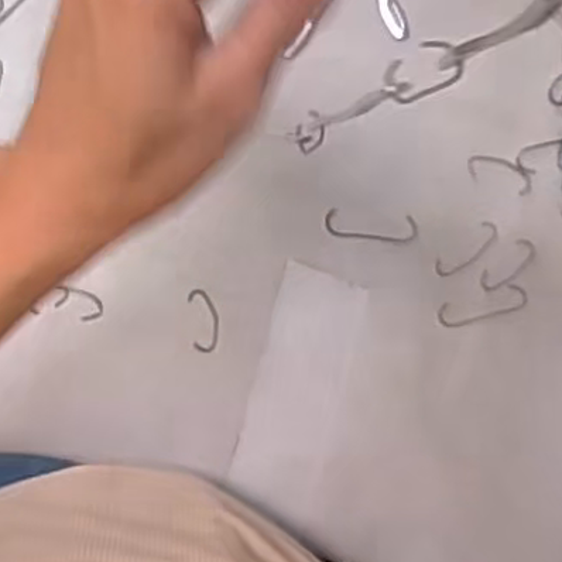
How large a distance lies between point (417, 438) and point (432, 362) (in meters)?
0.040

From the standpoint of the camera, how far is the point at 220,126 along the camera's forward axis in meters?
0.245

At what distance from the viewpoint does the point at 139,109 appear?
0.234m

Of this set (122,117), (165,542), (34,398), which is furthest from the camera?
(34,398)

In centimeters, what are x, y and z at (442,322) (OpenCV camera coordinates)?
(8.4, 2.2, 49.9)

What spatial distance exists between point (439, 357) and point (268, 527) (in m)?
0.137

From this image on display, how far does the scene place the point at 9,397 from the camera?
0.462 meters

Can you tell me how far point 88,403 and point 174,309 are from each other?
6.5 cm

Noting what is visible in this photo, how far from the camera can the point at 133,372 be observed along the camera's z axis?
1.557 feet

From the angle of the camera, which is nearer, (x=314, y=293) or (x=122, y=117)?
(x=122, y=117)

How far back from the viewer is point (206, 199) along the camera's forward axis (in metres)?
0.480

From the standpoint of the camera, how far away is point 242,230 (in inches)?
19.10

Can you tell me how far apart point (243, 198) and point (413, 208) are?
90mm

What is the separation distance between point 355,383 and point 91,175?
27.8 centimetres

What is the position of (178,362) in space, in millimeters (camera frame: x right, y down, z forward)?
(-53, 42, 479)

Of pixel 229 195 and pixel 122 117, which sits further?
pixel 229 195

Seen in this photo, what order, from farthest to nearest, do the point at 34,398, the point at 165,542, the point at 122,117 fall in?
the point at 34,398, the point at 165,542, the point at 122,117

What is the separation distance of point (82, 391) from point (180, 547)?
0.128 m

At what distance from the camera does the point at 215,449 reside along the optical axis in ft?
1.568

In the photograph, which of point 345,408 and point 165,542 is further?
point 345,408

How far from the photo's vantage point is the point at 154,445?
475mm

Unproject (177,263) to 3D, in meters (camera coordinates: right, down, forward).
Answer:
(-0.054, -0.009, 0.479)

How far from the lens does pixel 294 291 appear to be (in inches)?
19.34
